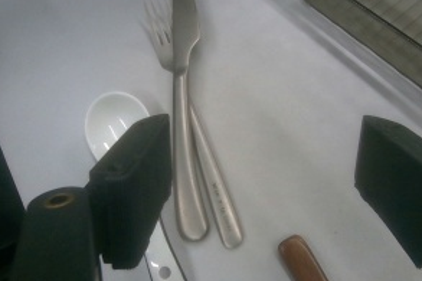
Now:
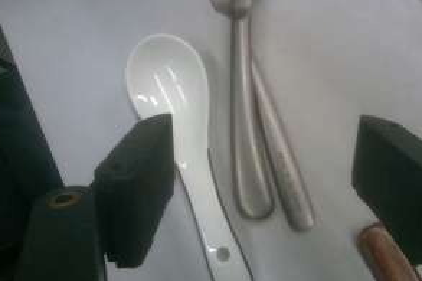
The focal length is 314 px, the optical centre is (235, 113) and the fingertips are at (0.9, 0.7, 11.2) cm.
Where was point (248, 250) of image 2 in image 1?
[187, 268]
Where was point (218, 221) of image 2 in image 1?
[160, 244]
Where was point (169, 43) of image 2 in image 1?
[121, 99]
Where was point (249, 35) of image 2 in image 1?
[188, 87]
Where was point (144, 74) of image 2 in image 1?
[101, 125]
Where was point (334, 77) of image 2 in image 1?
[260, 117]
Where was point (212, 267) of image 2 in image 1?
out of view
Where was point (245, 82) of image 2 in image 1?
[185, 127]
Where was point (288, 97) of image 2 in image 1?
[222, 136]
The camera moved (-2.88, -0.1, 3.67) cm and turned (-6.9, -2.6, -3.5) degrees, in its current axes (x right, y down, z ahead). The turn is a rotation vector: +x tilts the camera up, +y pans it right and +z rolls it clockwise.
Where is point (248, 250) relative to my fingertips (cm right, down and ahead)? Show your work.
Same point in image 1: (187, 268)
Lens distortion: small
Without the rotation = (187, 268) rotated by (6.9, 2.6, 3.5) degrees = (196, 220)
Disparity in x = 196 - 248 = -52 px
Pixels from centre = 196 - 235 = -39 px
Depth = (focal length * move right - pixels from centre * move ahead) / disparity = (314 * (-2.88) - (-39) * 3.67) / (-52) = (-904.32 - (-143.13)) / (-52) = -761.19 / (-52) = 14.6 cm
Right of the camera = (x - centre x) * depth / focal length = (248 - 235) * 14.6 / 314 = 0.6 cm
Down from the camera = (y - centre y) * depth / focal length = (250 - 113) * 14.6 / 314 = 6.4 cm
Offset = (right, down, depth) - fingertips = (0.6, 6.4, 14.6) - (0.9, 0.7, 11.2) = (-0.3, 5.7, 3.4) cm
If I closed now, would that point be between the fingertips? no
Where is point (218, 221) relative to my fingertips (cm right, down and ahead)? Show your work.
Same point in image 1: (160, 244)
Lens distortion: small
Without the rotation = (160, 244) rotated by (6.9, 2.6, 3.5) degrees = (171, 196)
Disparity in x = 171 - 218 = -47 px
Pixels from centre = 171 - 235 = -64 px
Depth = (focal length * move right - pixels from centre * move ahead) / disparity = (314 * (-2.88) - (-64) * 3.67) / (-47) = (-904.32 - (-234.88)) / (-47) = -669.44 / (-47) = 14.2 cm
Right of the camera = (x - centre x) * depth / focal length = (218 - 235) * 14.2 / 314 = -0.8 cm
Down from the camera = (y - centre y) * depth / focal length = (221 - 113) * 14.2 / 314 = 4.9 cm
Offset = (right, down, depth) - fingertips = (-0.8, 4.9, 14.2) - (0.9, 0.7, 11.2) = (-1.7, 4.2, 3.0) cm
If I closed now, would that point be between the fingertips? no
